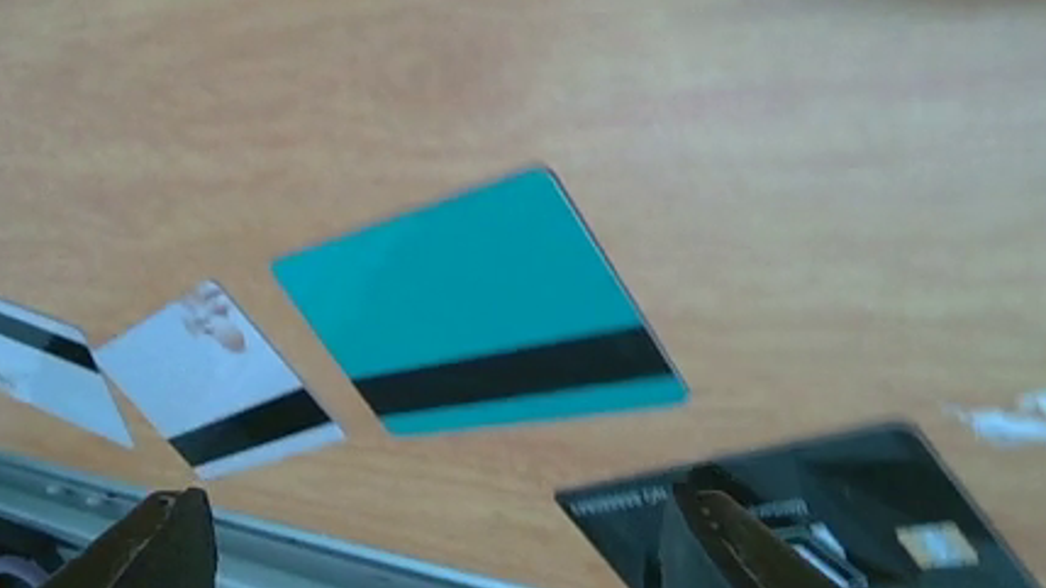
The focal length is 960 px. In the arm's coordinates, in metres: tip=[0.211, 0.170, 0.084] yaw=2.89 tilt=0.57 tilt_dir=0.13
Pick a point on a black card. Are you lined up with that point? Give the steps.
Black card: at (864, 501)
Spot straight below the gripper: (697, 158)
Gap right in the picture ≈ 0.040 m
Gap up in the picture ≈ -0.061 m
Picture right, in the arm's axes = (cos(yaw), sin(yaw)) = (cos(2.89), sin(2.89)) = (-0.969, 0.249)
Picture up, in the arm's axes = (-sin(yaw), cos(yaw)) = (-0.249, -0.969)
Move = gap right * picture right + gap up * picture up = 0.040 * (-0.969, 0.249) + (-0.061) * (-0.249, -0.969) = (-0.024, 0.069) m
Goal = tip + move = (0.211, 0.170) + (-0.024, 0.069) = (0.187, 0.239) m
Length of the move = sqrt((-0.024)^2 + 0.069^2) = 0.073 m
Lined up (within 0.02 m)? 0.073 >= 0.02, so no
